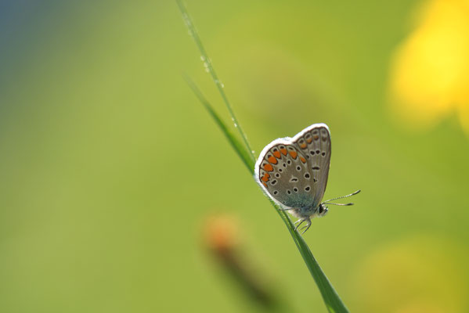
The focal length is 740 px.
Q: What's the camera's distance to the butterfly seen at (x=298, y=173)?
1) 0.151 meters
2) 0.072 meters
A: 1
